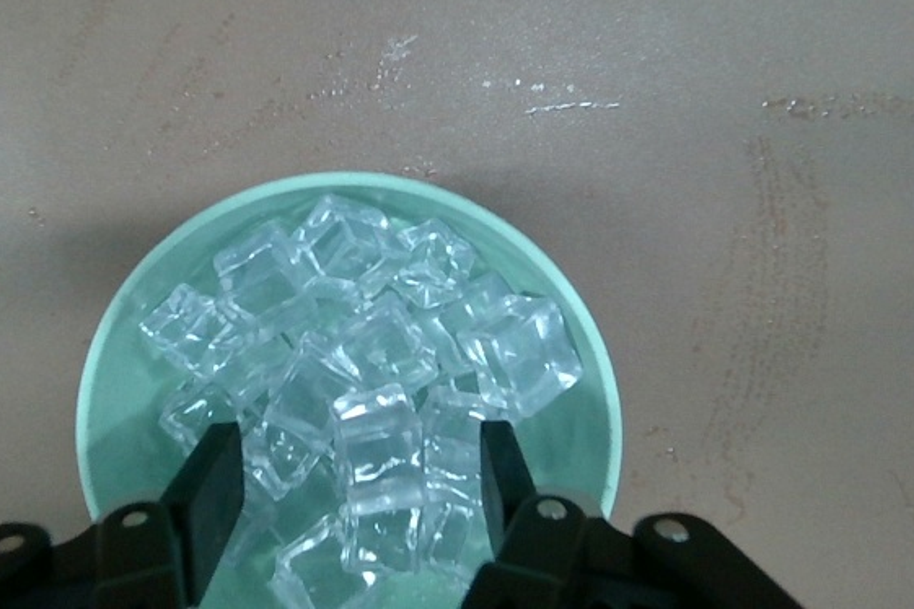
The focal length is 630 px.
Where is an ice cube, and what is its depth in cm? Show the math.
Location: (432, 279)
Endpoints: (410, 300), (449, 228)
Apparent size = √((449 − 410)² + (300 − 228)²) = 82 px
Real size ≈ 2.1 cm
Distance = focal length × real size / apparent size = 630 × 2.1 / 82 = 16.1 cm
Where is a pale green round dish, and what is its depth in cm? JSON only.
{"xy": [572, 442], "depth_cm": 16.0}
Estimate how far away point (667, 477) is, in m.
0.210
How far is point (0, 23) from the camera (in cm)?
19.8
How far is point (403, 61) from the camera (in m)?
0.198
